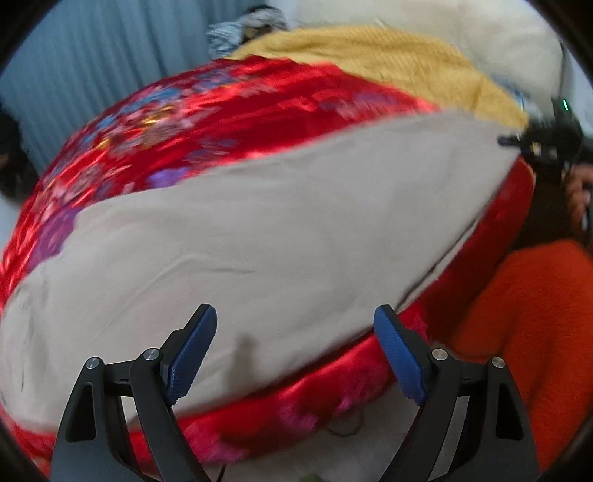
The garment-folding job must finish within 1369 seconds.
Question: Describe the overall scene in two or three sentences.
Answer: A pale garment, which looks like a pair of pants, is laid out across a shiny red floral cover. Two black gripper fingers with blue pads reach in from the bottom, and another dark gripper is partly visible at the right. Behind them are a yellow textured blanket and a grey-blue curtain.

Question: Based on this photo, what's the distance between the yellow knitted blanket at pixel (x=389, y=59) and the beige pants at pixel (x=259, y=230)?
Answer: Approximately 804 millimeters

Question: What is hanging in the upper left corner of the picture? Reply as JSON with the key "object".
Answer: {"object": "curtain"}

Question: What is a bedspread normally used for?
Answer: Covering a bed

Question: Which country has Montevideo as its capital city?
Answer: Uruguay

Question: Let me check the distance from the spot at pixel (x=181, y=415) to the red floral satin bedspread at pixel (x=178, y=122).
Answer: Approximately 517 millimeters

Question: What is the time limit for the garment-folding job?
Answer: 1369 seconds

